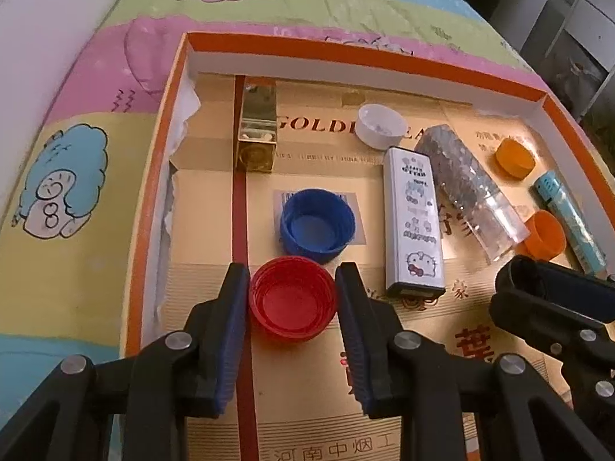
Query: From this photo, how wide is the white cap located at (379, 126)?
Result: I'd estimate 0.029 m.
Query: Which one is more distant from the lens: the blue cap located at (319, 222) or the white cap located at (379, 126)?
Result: I think the white cap.
